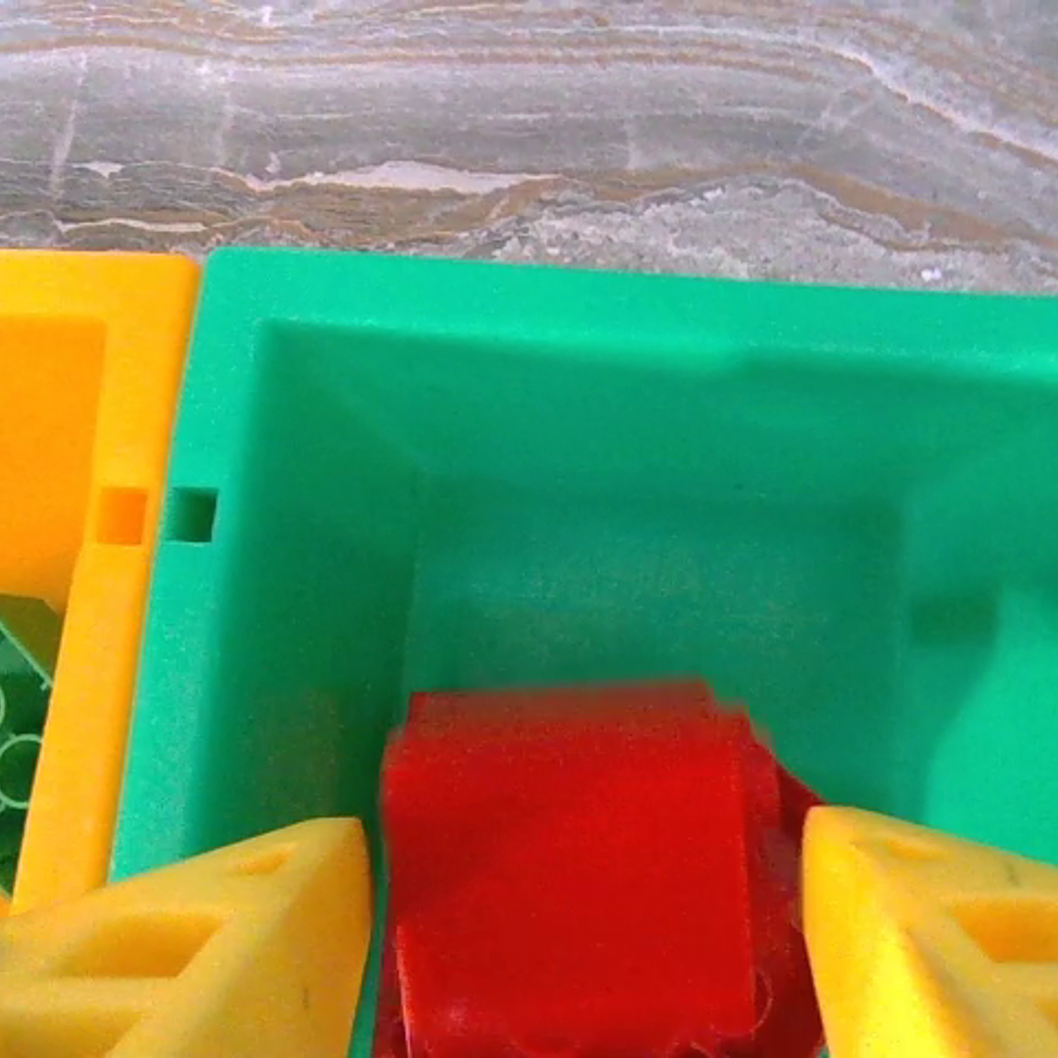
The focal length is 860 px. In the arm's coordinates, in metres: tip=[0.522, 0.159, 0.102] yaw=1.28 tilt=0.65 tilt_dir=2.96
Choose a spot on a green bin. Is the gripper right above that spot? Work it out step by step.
Green bin: pixel (530, 375)
Spot straight below the gripper: (585, 855)
Error right in the picture ≈ -0.007 m
Error up in the picture ≈ 0.059 m
Picture right, in the arm's axes = (cos(yaw), sin(yaw)) = (cos(1.28), sin(1.28)) = (0.287, 0.958)
Picture up, in the arm's axes = (-sin(yaw), cos(yaw)) = (-0.958, 0.287)
Move = error right × picture right + error up × picture up = -0.007 × (0.287, 0.958) + 0.059 × (-0.958, 0.287) = (-0.059, 0.010) m
Target = tip + move = (0.522, 0.159) + (-0.059, 0.010) = (0.463, 0.169) m
Distance to move = √((-0.059)² + 0.010²) = 0.060 m
Lined up (within 0.02 m)? 0.060 ≥ 0.02, so no
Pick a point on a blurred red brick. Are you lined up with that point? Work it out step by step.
Blurred red brick: pixel (563, 860)
Spot straight below the gripper: (585, 855)
Error right in the picture ≈ -0.002 m
Error up in the picture ≈ -0.001 m
Picture right, in the arm's axes = (cos(yaw), sin(yaw)) = (cos(1.28), sin(1.28)) = (0.287, 0.958)
Picture up, in the arm's axes = (-sin(yaw), cos(yaw)) = (-0.958, 0.287)
Move = error right × picture right + error up × picture up = -0.002 × (0.287, 0.958) + (-0.001) × (-0.958, 0.287) = (0.000, -0.002) m
Target = tip + move = (0.522, 0.159) + (0.000, -0.002) = (0.522, 0.157) m
Distance to move = √(0.000² + (-0.002)²) = 0.002 m
Lined up (within 0.02 m)? 0.002 < 0.02, so yes
